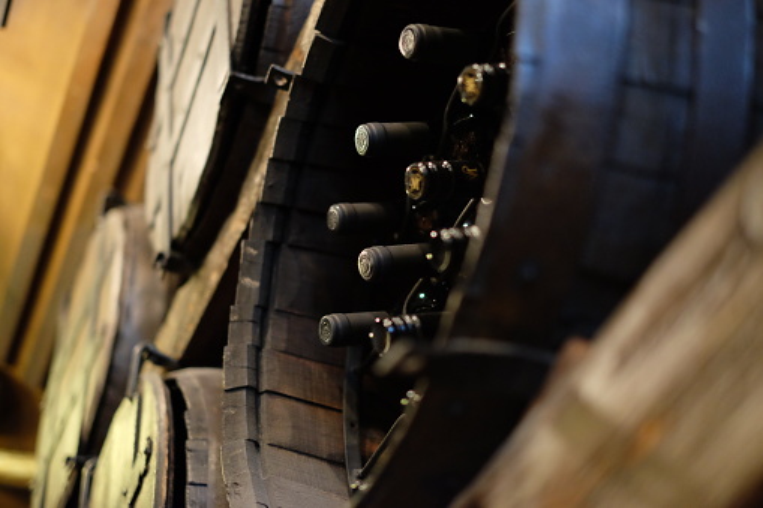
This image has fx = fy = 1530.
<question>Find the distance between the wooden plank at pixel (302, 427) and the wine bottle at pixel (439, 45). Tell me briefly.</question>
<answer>39.7 cm</answer>
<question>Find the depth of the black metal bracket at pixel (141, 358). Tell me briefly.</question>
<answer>Somewhere near 179.8 cm.</answer>
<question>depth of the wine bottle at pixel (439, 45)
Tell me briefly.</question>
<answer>Its depth is about 134.9 cm.</answer>
